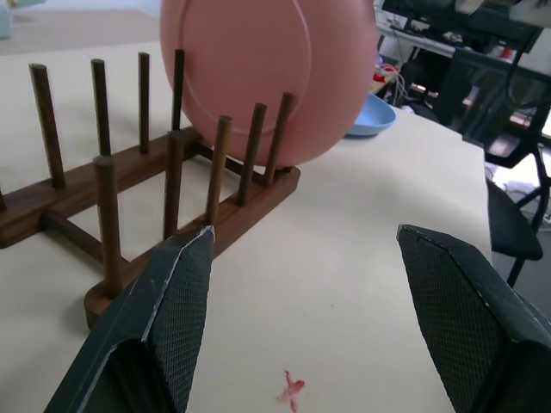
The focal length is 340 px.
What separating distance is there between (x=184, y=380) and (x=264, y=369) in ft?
0.365

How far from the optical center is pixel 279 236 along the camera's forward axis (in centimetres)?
26.2

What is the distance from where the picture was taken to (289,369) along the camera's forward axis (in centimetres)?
17.6

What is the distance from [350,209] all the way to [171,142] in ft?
0.658

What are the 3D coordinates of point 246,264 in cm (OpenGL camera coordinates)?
(-2.0, -3.8, -23.0)

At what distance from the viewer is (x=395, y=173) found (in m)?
0.405

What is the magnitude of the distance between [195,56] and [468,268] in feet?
0.859

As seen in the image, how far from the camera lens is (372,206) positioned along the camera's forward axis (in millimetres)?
328

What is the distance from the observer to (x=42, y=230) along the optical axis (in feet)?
0.693

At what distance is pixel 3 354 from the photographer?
0.490ft

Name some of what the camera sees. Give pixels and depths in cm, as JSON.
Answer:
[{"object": "dish rack", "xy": [173, 181], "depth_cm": 17.0}, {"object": "pink plate", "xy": [273, 77], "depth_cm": 24.8}]

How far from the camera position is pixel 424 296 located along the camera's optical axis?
8.8 centimetres

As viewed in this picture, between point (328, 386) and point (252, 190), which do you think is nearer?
point (328, 386)

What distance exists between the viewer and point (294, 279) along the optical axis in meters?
0.230

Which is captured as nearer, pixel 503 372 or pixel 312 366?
pixel 503 372

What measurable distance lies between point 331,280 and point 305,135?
0.359 ft

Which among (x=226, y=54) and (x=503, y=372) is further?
(x=226, y=54)

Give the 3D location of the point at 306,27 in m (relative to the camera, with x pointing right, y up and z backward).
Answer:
(0.019, 0.119, -0.220)
